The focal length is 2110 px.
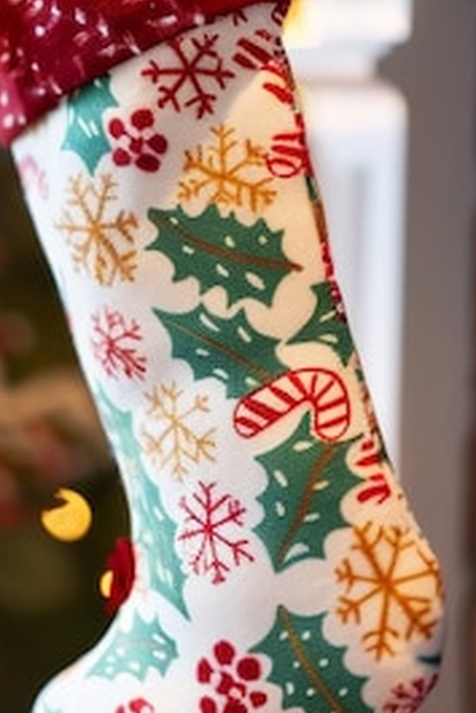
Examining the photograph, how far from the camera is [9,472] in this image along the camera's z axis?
201 cm

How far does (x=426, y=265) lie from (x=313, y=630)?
0.48 metres

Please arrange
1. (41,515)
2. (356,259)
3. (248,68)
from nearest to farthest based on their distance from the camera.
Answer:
(248,68)
(356,259)
(41,515)

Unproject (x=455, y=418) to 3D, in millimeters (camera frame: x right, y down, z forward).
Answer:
(151, 42, 1479)

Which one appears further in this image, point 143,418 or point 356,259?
point 356,259

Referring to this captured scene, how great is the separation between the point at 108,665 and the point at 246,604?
116 millimetres

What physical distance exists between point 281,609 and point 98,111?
0.25 metres

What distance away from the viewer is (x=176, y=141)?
1.00 meters

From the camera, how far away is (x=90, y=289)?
105cm

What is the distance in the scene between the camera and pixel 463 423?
1483mm

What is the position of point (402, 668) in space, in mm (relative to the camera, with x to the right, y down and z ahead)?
(78, 148, 1022)

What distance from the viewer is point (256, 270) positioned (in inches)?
39.7

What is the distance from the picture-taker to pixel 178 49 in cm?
99

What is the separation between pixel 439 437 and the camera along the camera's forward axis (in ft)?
4.84

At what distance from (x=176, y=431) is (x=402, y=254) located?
433 millimetres

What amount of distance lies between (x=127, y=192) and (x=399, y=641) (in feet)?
0.82

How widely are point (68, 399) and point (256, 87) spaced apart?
1.05 meters

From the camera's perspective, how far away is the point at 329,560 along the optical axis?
1013mm

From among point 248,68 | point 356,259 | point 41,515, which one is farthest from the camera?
point 41,515

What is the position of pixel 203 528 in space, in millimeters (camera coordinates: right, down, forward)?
(-17, 83, 1034)

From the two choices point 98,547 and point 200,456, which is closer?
point 200,456

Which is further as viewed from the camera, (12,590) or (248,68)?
(12,590)

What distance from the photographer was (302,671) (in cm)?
102
